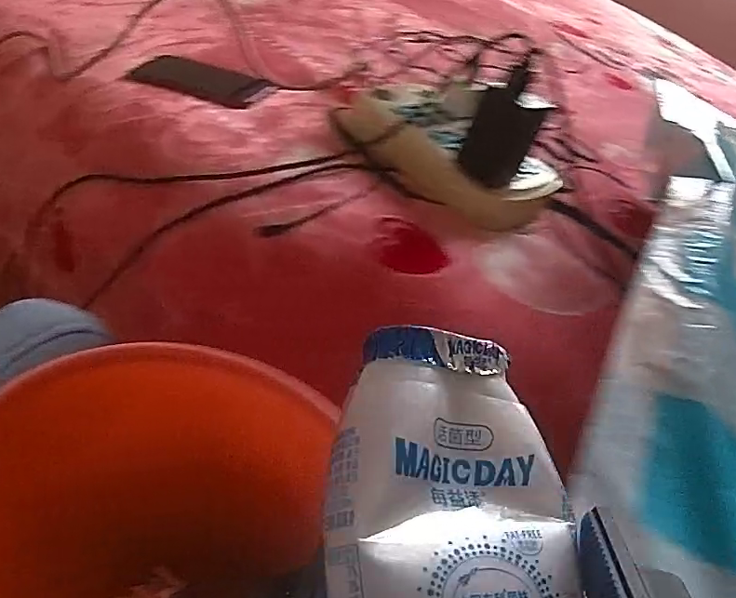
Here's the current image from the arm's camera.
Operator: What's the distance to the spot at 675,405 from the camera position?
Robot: Roughly 16.5 centimetres.
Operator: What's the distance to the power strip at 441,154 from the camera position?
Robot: Roughly 40.5 centimetres.
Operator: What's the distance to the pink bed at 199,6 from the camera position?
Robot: Roughly 68.5 centimetres.
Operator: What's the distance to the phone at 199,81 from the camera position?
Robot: Roughly 48.9 centimetres.
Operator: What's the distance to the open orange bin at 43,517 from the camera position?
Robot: Roughly 22.8 centimetres.
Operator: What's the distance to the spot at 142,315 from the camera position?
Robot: Roughly 35.9 centimetres.
